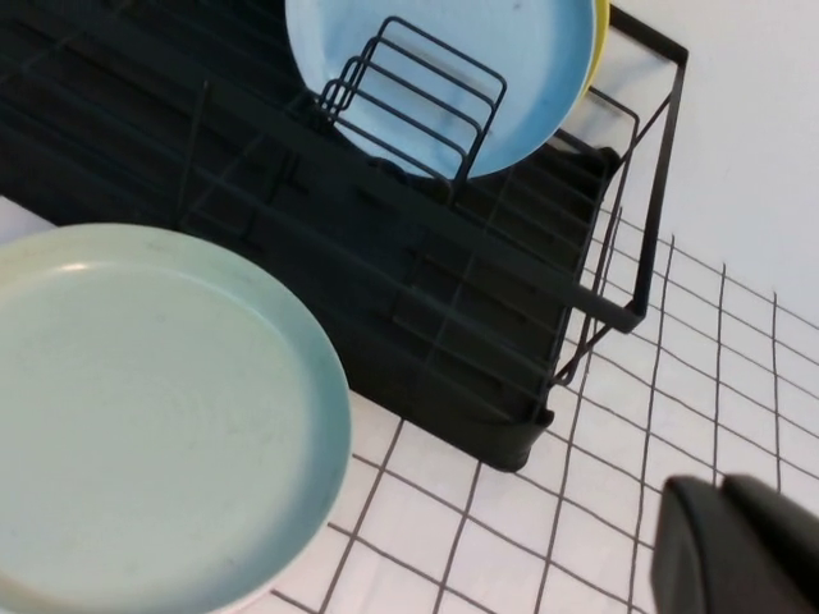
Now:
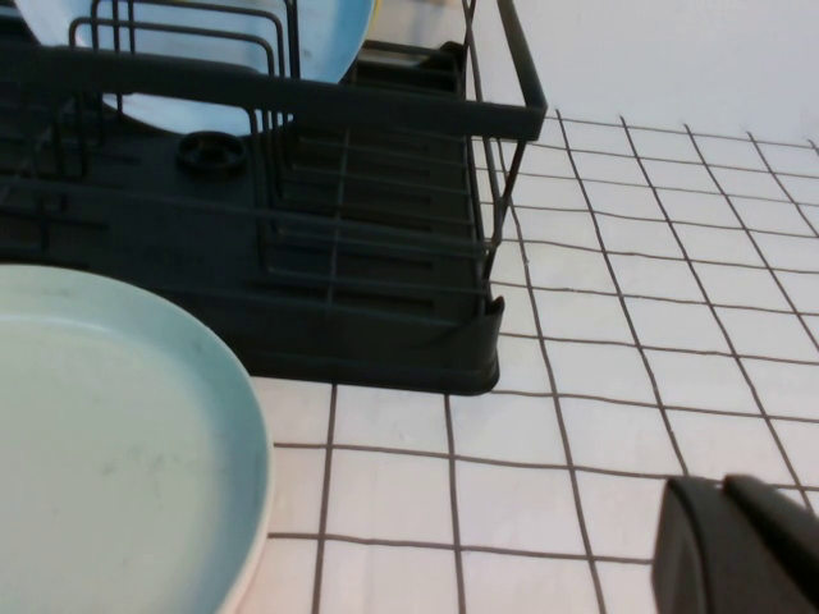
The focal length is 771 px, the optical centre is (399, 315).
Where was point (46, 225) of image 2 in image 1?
[245, 207]
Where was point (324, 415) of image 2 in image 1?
[387, 441]
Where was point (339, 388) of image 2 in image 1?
[405, 423]
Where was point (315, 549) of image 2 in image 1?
[346, 544]
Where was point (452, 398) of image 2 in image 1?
[483, 466]
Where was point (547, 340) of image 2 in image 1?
[573, 448]
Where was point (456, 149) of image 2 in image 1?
[573, 248]
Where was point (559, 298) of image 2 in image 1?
[599, 415]
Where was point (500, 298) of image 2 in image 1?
[552, 412]
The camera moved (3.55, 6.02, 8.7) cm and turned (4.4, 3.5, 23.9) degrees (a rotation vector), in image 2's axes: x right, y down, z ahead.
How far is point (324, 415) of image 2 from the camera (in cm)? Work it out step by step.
In image 1: (387, 441)
Lens distortion: small
With the camera's turn undone = (387, 441) rotated by (-4.4, -3.5, -23.9) degrees = (406, 505)
Shift in y = 505 - 415 = 90 px
Pixels from centre = 505 - 315 = 190 px
Depth = (focal length * move down - pixels from centre * move ahead) / shift = (771 * 6.02 - 190 * 8.7) / 90 = (4641.42 - 1653) / 90 = 2988.42 / 90 = 33.2 cm
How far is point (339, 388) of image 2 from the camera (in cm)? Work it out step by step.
In image 1: (405, 423)
Lens distortion: small
With the camera's turn undone = (405, 423) rotated by (-4.4, -3.5, -23.9) degrees = (415, 480)
Shift in y = 480 - 388 = 92 px
Pixels from centre = 480 - 315 = 165 px
Depth = (focal length * move down - pixels from centre * move ahead) / shift = (771 * 6.02 - 165 * 8.7) / 92 = (4641.42 - 1435.5) / 92 = 3205.92 / 92 = 34.8 cm
